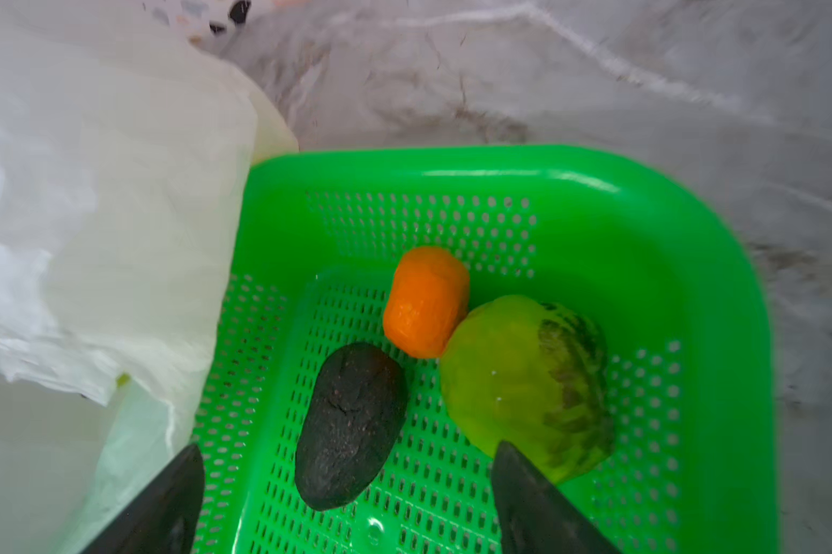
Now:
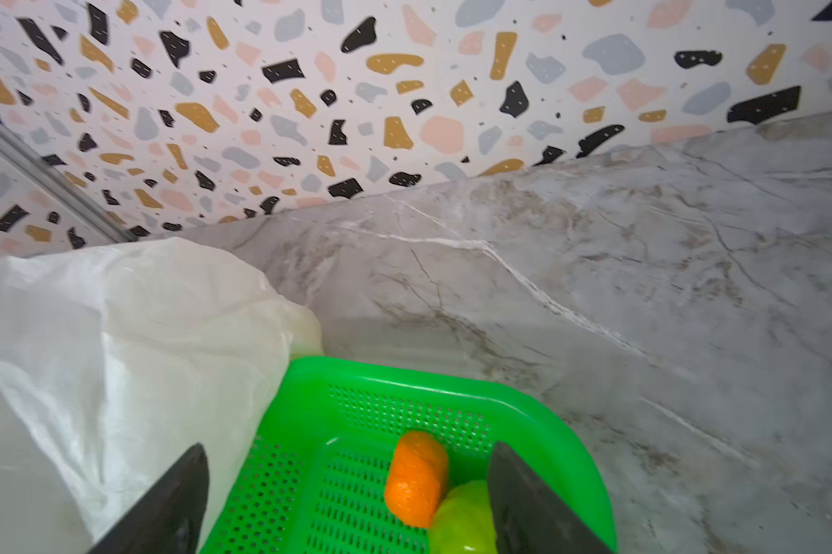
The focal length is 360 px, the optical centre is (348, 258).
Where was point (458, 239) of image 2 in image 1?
[492, 8]
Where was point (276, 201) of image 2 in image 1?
[248, 6]
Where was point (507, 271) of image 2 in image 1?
[564, 40]
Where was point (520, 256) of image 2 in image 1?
[586, 15]
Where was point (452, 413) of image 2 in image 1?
[480, 207]
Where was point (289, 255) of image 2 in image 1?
[266, 71]
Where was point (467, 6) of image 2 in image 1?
out of view
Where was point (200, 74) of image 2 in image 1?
out of view
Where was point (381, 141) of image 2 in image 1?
out of view
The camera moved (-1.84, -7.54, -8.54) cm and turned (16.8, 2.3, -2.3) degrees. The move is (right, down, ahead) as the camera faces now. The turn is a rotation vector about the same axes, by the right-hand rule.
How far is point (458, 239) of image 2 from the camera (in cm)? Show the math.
Match in image 1: (492, 8)
Lens distortion: small, but non-square pixels can throw off triangulation
Estimated depth ≈ 44.6 cm
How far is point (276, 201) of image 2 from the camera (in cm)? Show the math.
Match in image 1: (248, 6)
Lens distortion: small, but non-square pixels can throw off triangulation
Estimated depth ≈ 62.9 cm
